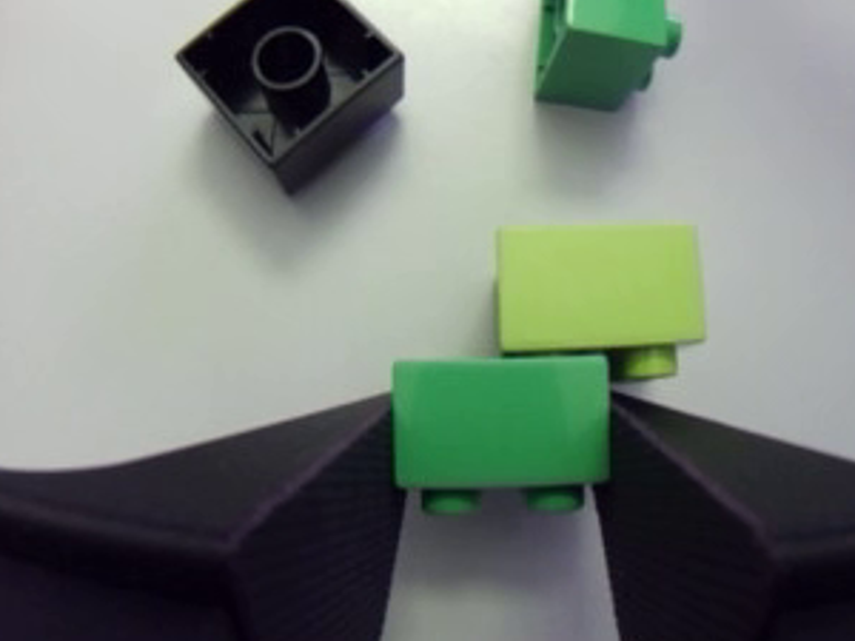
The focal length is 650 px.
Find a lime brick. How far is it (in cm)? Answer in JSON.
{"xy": [599, 283], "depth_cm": 9.4}
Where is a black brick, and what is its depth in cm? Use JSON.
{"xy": [289, 69], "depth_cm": 11.9}
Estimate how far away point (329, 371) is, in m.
0.120
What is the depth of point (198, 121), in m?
0.127
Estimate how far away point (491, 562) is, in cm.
11.6
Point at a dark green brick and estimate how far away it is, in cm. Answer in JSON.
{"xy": [503, 423], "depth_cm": 8.9}
